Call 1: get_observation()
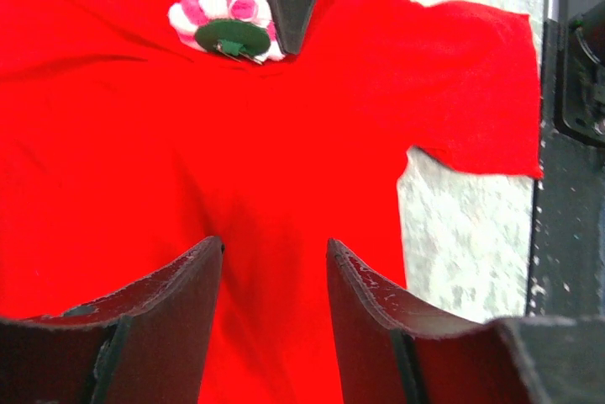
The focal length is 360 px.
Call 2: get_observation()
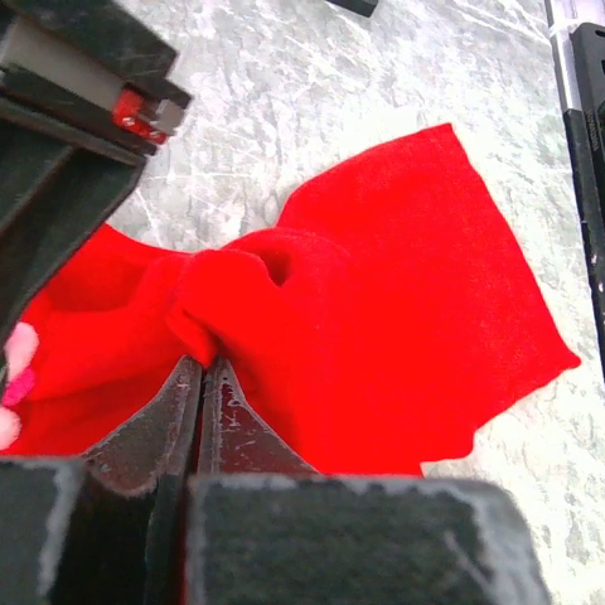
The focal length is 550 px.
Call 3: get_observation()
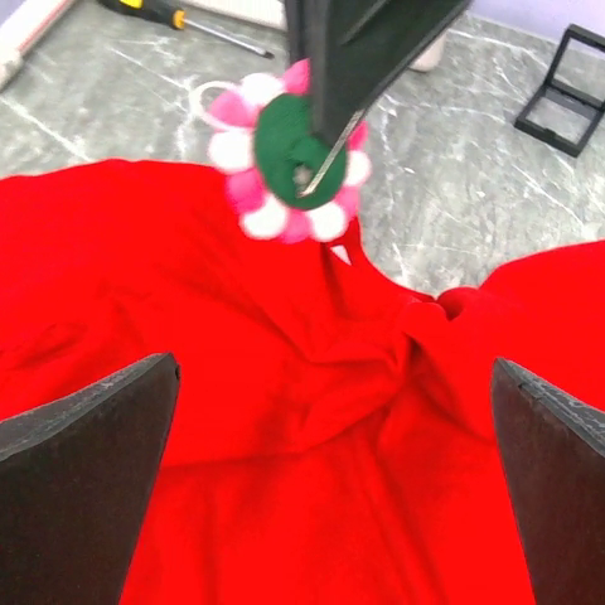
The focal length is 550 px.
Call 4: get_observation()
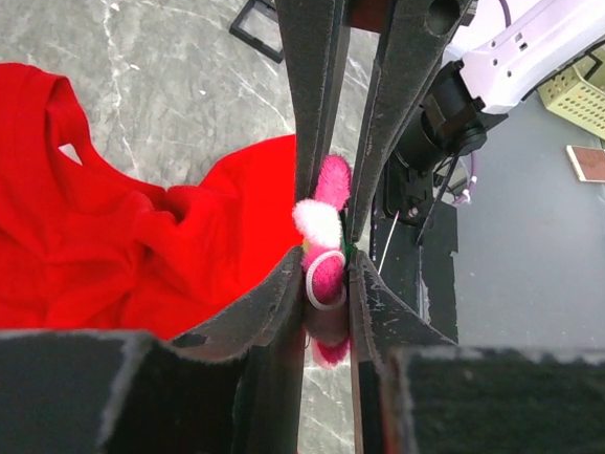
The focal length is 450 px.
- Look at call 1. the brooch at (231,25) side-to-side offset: Left: 2.5 centimetres.
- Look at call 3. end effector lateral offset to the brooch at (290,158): Left: 1.8 centimetres.
